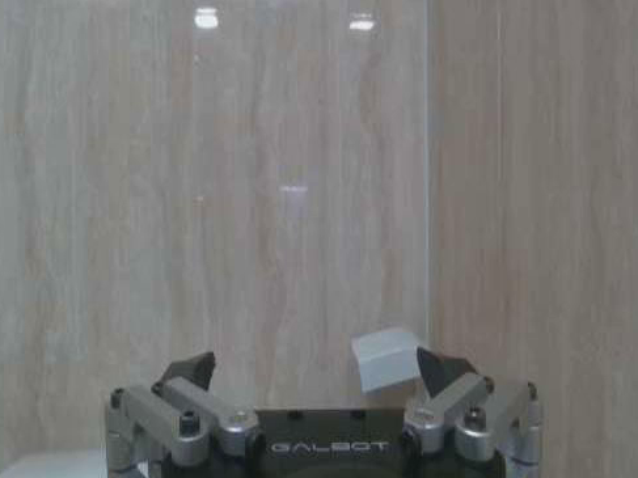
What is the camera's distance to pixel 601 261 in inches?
14.69

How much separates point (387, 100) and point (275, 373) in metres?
0.420

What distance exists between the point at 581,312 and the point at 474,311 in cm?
21.0

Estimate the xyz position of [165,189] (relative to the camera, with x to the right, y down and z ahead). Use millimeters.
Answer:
(-269, -66, 732)

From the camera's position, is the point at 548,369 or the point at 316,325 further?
the point at 316,325

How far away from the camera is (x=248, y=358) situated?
75.4 centimetres

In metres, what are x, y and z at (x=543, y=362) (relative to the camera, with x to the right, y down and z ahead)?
(0.235, 0.097, 0.452)

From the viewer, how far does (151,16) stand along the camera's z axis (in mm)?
723

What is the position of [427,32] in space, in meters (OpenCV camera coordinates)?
(0.196, -0.280, 0.768)

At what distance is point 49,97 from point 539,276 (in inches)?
30.55

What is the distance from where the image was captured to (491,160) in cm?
55.3

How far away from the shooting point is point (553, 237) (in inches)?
17.12

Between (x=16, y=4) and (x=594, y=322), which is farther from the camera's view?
(x=16, y=4)

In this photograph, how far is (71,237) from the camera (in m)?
0.719

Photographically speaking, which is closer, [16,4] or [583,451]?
[583,451]

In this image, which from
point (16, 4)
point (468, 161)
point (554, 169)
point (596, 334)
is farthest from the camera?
point (16, 4)

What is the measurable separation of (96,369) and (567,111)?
75.4 centimetres

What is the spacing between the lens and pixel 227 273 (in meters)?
0.747

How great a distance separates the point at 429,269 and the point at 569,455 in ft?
1.260

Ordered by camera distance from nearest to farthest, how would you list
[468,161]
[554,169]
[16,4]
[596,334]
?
[596,334]
[554,169]
[468,161]
[16,4]

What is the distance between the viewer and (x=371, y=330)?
77.5 cm

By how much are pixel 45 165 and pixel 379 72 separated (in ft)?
1.968

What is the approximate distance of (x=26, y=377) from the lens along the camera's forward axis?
718 millimetres
